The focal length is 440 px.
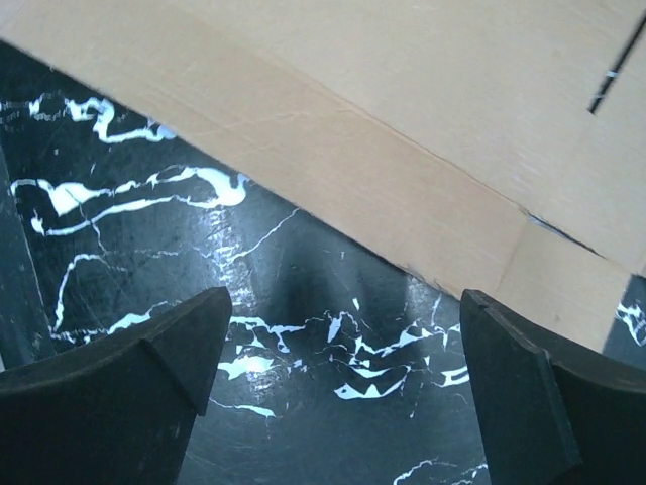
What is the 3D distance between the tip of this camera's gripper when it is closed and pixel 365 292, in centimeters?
7.2

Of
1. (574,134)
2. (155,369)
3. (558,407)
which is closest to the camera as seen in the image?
(558,407)

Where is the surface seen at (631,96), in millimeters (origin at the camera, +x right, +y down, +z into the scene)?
(161, -77, 214)

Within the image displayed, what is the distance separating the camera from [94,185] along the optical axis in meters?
0.223

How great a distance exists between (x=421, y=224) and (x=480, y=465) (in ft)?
0.421

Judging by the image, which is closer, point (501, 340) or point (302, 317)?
point (501, 340)

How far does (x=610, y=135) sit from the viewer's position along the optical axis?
21.4 centimetres

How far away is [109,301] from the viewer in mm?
224

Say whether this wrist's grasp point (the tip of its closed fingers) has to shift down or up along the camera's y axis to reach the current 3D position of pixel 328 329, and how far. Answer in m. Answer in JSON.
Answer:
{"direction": "down", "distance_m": 0.025}

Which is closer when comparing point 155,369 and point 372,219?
point 155,369

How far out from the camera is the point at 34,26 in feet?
0.726

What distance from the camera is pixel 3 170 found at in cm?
22.8

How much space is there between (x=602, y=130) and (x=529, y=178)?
0.153 feet

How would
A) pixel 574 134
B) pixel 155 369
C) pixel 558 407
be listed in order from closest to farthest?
1. pixel 558 407
2. pixel 155 369
3. pixel 574 134

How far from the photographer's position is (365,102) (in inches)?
8.54

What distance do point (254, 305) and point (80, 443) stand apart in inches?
5.79

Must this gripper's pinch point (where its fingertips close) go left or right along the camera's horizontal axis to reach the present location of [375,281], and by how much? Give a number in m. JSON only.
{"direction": "right", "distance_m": 0.021}

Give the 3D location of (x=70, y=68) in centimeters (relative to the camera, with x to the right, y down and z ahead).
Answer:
(-12.1, -8.4, 22.1)

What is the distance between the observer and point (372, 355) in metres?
0.219

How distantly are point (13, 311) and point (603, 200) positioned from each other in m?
0.303

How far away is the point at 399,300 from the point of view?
8.60 inches

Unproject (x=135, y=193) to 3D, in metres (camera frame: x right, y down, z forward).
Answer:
(-0.091, -0.024, 0.223)

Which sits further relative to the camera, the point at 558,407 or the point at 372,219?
the point at 372,219

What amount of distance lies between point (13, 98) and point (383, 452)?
0.251 meters

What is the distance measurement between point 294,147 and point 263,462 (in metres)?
0.158

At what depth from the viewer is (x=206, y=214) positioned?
0.222 metres

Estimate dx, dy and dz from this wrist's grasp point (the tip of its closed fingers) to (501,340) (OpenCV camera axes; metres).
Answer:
(0.037, 0.004, -0.047)
